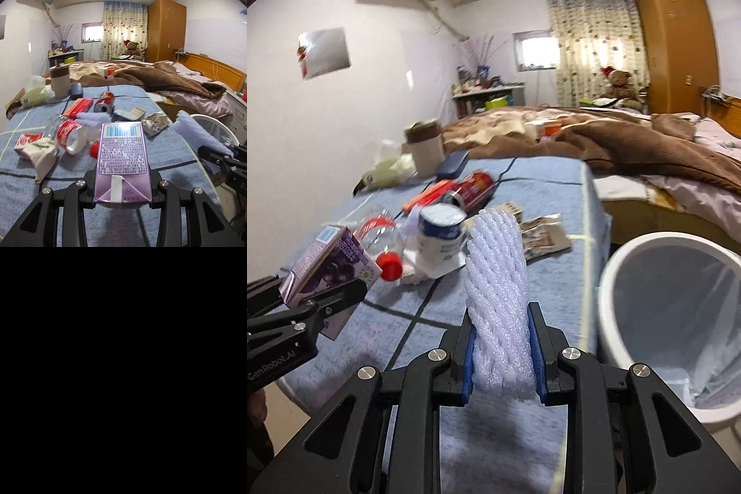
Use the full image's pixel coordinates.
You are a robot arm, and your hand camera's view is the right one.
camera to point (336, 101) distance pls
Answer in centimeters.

Approximately 105.7 centimeters

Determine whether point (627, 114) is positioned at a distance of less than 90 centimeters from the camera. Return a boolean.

False

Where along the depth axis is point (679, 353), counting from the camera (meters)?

Approximately 0.245 meters

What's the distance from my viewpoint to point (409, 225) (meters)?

Approximately 0.264 meters

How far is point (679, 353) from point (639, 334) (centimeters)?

Approximately 8.4 centimeters

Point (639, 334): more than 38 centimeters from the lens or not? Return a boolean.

False

